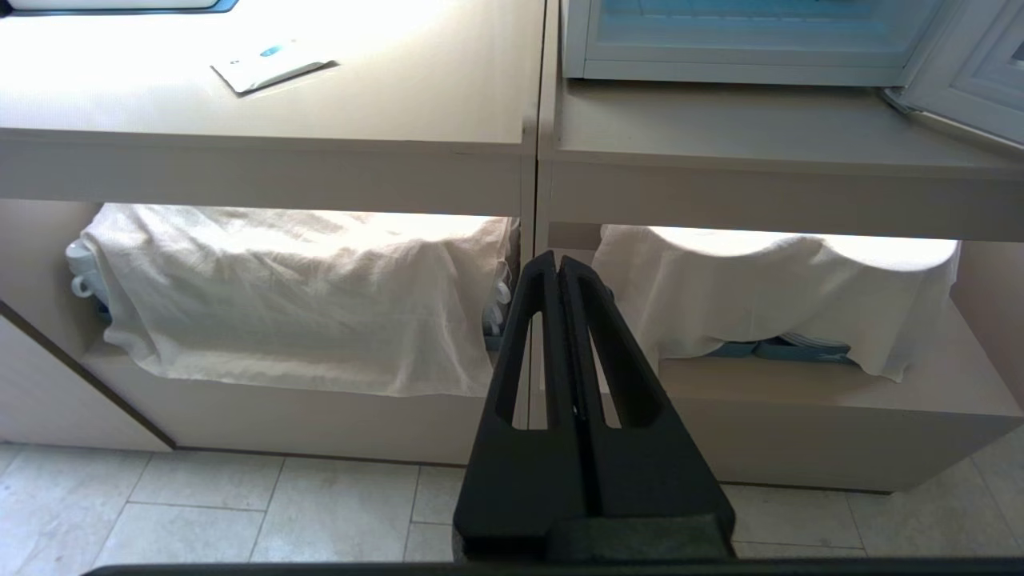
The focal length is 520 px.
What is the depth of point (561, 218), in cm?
59.7
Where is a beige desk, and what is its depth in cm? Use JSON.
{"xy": [400, 151], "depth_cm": 53.2}
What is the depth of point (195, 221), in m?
0.90
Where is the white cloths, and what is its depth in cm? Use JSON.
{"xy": [296, 297], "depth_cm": 89.1}
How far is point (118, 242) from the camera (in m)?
0.89
